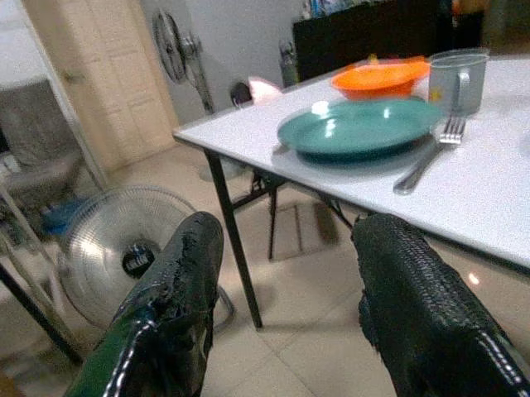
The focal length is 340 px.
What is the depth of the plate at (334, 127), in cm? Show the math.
Actual size ~ 21.0 cm
Edge pixels: (279, 129), (430, 126)
Size in pixels = sqrt((430 - 279)**2 + (129 - 126)**2) = 151 px
Depth = focal length * actual size / size in pixels = 340 * 21.0 / 151 = 47.3 cm
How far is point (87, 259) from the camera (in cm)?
92.9
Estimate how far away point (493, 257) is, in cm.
26.2
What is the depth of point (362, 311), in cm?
9.1
